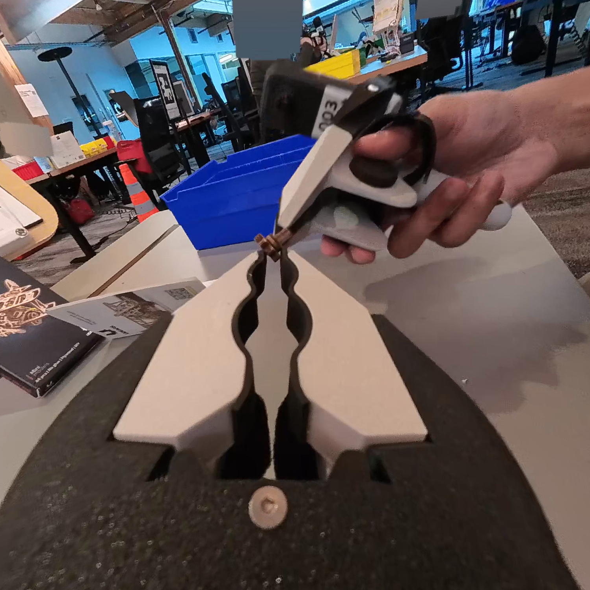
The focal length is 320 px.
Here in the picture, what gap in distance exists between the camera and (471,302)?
0.875 ft

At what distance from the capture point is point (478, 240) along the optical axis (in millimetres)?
334

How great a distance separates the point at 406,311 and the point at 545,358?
0.095 meters

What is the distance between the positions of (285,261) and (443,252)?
0.852 feet

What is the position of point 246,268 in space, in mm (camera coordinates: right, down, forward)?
(-19, -10, 117)

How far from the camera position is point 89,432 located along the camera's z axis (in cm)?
6.2

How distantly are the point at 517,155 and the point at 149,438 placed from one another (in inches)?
10.32

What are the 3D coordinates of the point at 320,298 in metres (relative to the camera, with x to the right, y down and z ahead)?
(0.008, 0.001, 0.105)

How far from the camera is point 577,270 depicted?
1157 mm

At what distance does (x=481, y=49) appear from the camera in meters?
4.680

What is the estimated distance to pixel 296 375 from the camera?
77 mm

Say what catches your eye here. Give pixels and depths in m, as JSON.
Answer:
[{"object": "short wooden peg", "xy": [284, 235], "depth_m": 0.148}, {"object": "blue bin", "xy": [235, 191], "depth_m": 0.431}, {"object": "grey table", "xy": [469, 338], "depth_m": 0.238}, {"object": "leaflet", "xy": [125, 306], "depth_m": 0.292}]

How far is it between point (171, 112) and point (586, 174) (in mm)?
2250

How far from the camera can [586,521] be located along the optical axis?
0.480ft

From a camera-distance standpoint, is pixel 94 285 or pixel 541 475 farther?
pixel 94 285

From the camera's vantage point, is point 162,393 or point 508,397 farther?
point 508,397

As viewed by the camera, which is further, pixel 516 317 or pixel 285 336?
pixel 285 336

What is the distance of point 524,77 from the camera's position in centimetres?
374.5
